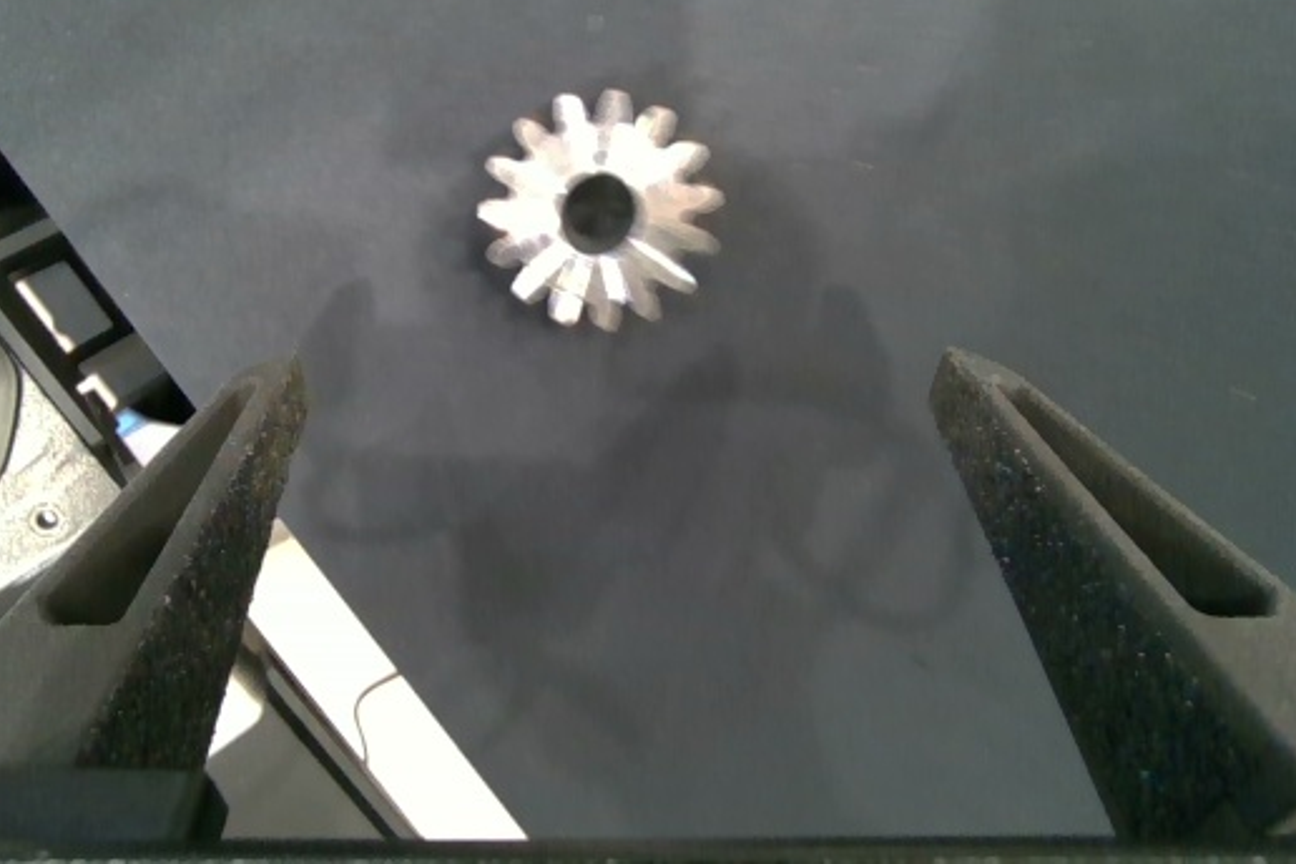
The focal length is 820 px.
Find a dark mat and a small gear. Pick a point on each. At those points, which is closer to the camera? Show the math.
Dark mat: at (910, 259), depth ≈ 16.9 cm
Small gear: at (599, 207), depth ≈ 14.9 cm
Compare the depths: 14.9 < 16.9
Answer: small gear
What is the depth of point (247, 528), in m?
0.102
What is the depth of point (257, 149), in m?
0.169
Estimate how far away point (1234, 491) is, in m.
0.184
